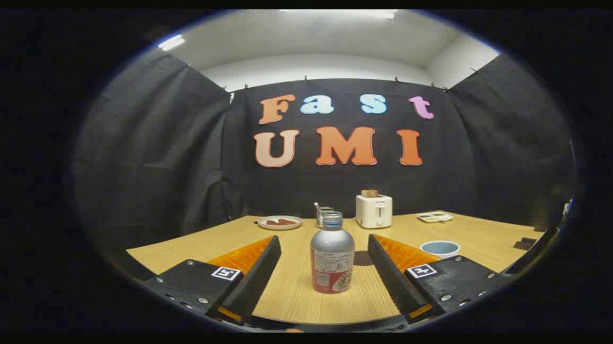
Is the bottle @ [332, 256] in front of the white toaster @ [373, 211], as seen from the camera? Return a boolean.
true
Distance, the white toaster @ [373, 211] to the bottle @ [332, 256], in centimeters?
42.9 cm
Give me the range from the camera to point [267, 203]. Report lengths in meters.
0.932 m
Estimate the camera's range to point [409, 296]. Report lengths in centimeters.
4.7 cm
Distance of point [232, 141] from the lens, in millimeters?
1008 mm
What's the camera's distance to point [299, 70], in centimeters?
127.1 cm
